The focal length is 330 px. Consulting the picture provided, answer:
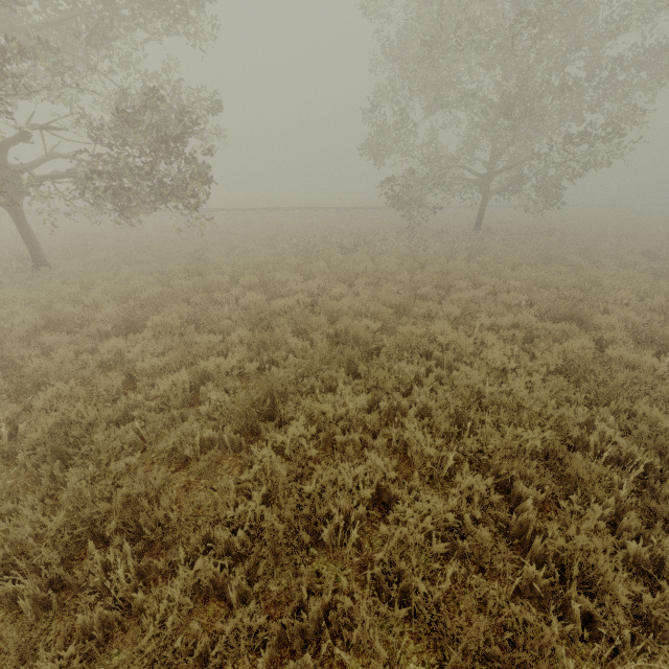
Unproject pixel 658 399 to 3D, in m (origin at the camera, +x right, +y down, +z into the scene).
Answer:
(4.92, 0.99, 5.08)

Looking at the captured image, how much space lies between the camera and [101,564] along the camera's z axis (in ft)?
9.88

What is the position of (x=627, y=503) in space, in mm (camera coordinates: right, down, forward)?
(3289, 1894, 3752)

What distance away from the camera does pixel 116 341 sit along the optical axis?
21.0ft

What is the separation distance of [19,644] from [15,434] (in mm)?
3136

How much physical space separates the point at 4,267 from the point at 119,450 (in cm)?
1161

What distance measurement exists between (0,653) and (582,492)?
5423 millimetres

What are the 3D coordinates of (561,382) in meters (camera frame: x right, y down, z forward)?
(3.65, 0.76, 5.38)

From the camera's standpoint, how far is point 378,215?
30.8 meters

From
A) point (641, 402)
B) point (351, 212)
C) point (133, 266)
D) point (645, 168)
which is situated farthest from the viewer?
point (645, 168)

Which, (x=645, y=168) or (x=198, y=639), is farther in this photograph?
(x=645, y=168)

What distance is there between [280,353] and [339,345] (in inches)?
50.4

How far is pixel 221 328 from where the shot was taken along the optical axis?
7.32 metres

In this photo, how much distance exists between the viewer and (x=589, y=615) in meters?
2.79

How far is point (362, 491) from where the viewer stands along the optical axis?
3398 millimetres

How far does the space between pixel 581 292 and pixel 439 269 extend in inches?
174

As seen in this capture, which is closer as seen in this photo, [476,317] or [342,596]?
[342,596]

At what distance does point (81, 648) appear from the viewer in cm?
248

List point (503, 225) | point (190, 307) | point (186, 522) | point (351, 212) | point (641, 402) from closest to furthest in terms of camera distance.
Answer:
point (186, 522) < point (641, 402) < point (190, 307) < point (503, 225) < point (351, 212)

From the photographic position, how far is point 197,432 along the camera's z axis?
440 centimetres

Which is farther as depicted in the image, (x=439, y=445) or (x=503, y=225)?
(x=503, y=225)
